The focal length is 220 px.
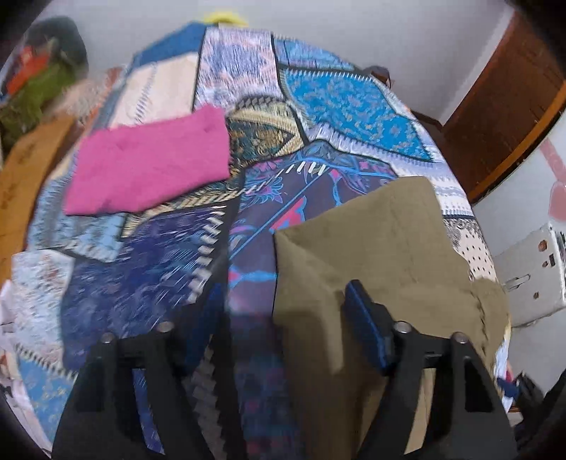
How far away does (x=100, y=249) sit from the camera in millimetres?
183

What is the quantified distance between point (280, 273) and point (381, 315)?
0.073 metres

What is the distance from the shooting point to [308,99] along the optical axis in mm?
323

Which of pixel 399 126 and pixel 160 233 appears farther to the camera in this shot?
pixel 399 126

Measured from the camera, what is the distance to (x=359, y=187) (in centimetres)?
20.1

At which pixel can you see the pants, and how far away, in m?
(371, 255), 0.144 m

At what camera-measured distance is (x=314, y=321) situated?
11.0 centimetres

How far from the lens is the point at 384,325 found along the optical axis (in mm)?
74

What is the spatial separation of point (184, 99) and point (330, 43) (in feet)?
4.128

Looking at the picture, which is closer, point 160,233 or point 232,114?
point 160,233

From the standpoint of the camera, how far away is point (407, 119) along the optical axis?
1.175ft

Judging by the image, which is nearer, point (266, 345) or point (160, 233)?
point (266, 345)

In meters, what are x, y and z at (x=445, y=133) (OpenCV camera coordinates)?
(1.645, -0.967, 1.600)

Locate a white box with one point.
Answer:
(531, 272)

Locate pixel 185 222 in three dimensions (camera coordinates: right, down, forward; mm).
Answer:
(-83, -5, 170)

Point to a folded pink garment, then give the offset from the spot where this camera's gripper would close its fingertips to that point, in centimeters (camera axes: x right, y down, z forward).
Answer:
(149,166), offset (-17.6, -11.5, 10.6)

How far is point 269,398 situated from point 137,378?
8.7 centimetres

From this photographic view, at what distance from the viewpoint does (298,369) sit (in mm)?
103

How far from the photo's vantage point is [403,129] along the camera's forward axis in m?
0.338

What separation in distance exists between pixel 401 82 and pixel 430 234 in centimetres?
183.2

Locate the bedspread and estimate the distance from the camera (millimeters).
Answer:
(336, 103), 319 millimeters
